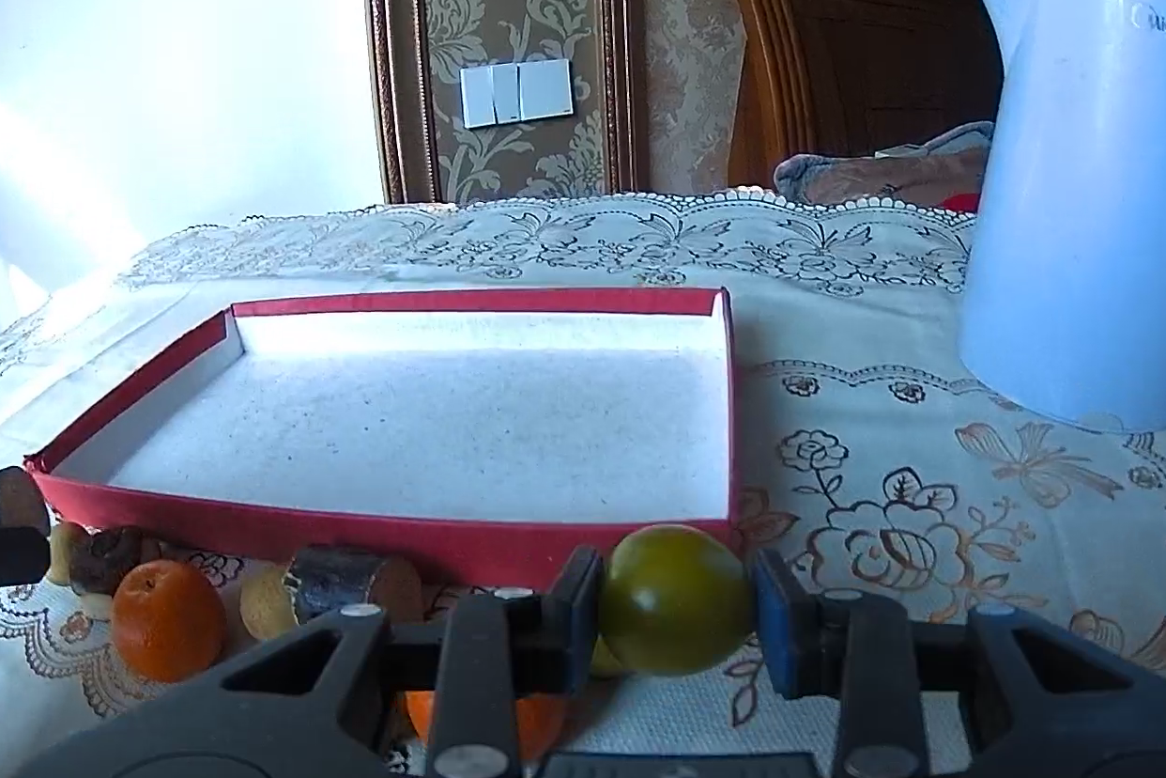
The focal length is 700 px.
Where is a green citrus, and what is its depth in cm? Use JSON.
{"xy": [674, 599], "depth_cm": 12.2}
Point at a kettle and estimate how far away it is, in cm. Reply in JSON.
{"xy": [1112, 193], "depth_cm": 26.5}
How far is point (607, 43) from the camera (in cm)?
100.9
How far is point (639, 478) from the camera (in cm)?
27.6
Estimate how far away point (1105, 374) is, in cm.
29.4
